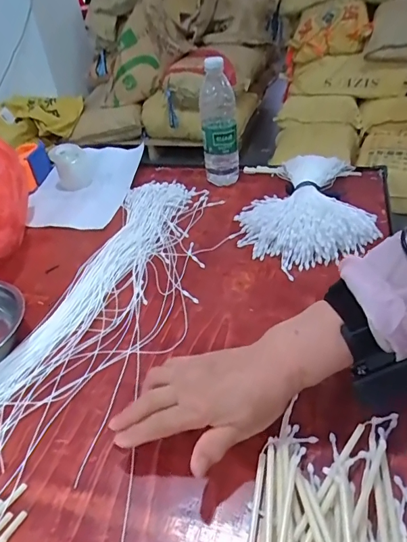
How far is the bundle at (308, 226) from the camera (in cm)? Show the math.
Opposite edges: (234, 217), (377, 217)
Physical span: about 22.7 cm
Apparent span = 377 - 234 = 143 px
Focal length: about 430 px
Distance from the camera = focal length * physical span / apparent span = 430 * 22.7 / 143 = 68.3 cm
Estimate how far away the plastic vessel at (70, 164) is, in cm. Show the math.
Opposite edges: (62, 143), (81, 188)
Physical span: about 9.9 cm
Apparent span = sqrt((81 - 62)^2 + (188 - 143)^2) = 49 px
Distance from the camera = focal length * physical span / apparent span = 430 * 9.9 / 49 = 86.9 cm
